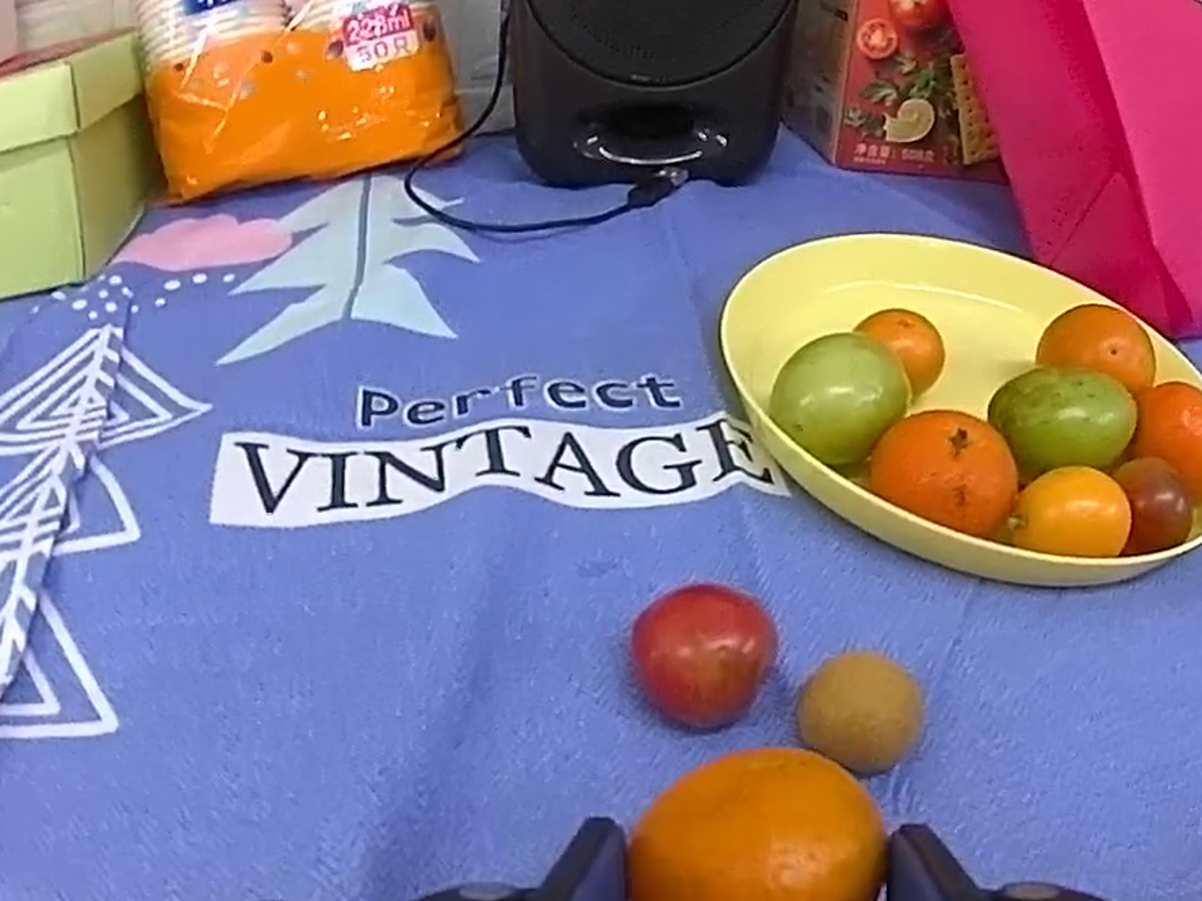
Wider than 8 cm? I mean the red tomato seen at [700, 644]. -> nope
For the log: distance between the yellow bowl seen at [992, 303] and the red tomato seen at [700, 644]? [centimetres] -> distance from the yellow bowl seen at [992, 303] to the red tomato seen at [700, 644] is roughly 24.0 cm
